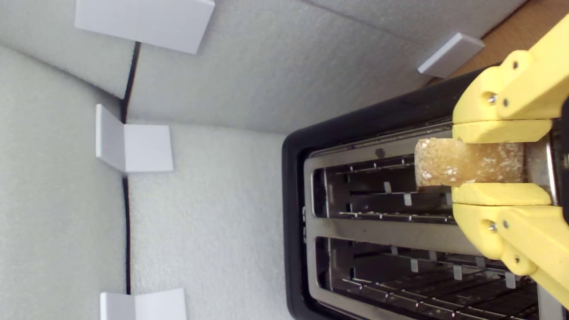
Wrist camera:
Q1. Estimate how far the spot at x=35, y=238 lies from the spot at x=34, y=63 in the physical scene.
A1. around 7.7 inches

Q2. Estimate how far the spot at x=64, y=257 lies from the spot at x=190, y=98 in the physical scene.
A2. around 10.4 inches

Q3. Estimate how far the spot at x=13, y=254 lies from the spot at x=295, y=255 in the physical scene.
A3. around 10.8 inches

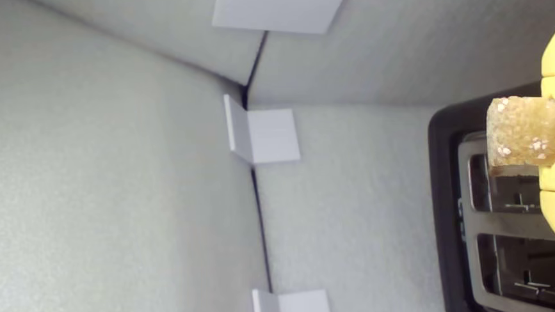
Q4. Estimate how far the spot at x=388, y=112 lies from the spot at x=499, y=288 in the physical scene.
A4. around 11.9 inches

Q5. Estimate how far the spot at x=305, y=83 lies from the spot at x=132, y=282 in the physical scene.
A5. around 13.8 inches

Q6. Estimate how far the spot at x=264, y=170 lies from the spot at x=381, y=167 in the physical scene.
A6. around 6.5 inches

